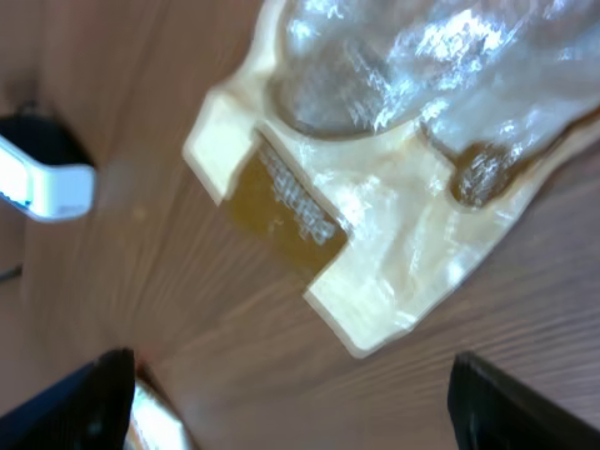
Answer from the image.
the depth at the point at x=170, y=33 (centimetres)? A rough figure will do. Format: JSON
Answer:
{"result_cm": 30}
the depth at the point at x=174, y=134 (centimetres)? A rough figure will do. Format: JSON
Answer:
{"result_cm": 34}
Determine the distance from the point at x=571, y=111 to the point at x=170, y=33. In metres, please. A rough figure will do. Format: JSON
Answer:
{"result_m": 0.26}
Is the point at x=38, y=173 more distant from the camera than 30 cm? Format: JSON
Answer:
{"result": true}
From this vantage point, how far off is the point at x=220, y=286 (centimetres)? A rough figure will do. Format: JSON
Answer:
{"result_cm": 37}
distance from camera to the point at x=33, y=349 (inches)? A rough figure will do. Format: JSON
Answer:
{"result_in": 43}
